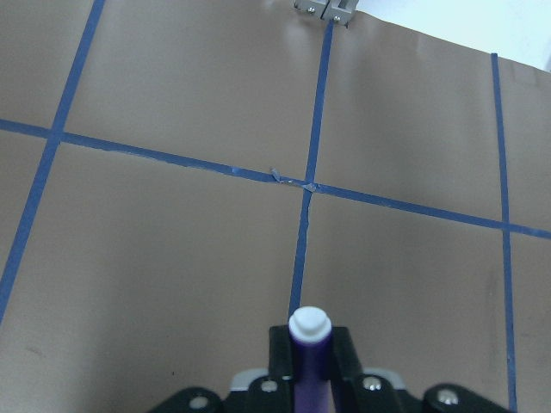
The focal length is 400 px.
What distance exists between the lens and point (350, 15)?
466mm

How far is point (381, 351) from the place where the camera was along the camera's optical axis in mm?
387

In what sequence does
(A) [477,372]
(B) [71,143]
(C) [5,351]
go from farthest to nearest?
(A) [477,372], (B) [71,143], (C) [5,351]

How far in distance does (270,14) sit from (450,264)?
346 millimetres

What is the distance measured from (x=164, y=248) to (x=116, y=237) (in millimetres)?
42

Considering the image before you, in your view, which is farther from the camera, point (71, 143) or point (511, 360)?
point (511, 360)

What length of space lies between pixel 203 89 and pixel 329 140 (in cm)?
14.3

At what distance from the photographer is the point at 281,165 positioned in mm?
413

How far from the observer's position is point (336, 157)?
16.96 inches

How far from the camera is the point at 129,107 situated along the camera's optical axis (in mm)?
389

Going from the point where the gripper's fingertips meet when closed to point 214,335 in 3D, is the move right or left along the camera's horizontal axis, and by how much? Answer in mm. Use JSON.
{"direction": "left", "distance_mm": 68}

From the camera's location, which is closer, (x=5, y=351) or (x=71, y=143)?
(x=5, y=351)

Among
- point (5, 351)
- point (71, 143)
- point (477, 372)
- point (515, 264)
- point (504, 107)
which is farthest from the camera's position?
point (504, 107)

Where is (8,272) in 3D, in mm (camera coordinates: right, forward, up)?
(-222, 327, -53)

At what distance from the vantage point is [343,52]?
1.544ft

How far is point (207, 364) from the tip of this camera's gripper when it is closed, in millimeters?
214

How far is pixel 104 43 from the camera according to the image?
40.1cm

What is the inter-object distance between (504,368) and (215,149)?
37.4cm

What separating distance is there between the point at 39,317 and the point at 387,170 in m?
0.362

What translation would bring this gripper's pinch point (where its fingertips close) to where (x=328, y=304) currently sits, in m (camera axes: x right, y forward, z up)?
(0.037, 0.226, -0.036)

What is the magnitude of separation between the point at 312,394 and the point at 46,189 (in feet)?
1.082

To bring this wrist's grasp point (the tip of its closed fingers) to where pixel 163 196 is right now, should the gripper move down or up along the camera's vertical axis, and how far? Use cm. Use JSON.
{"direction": "up", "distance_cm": 6.8}

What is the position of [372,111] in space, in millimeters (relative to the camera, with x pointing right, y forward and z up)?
(109, 459, 111)

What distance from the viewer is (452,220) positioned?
0.446 meters

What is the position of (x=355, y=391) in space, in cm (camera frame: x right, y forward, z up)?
(2.0, 10.6, -4.8)

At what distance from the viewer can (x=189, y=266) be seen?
1.194ft
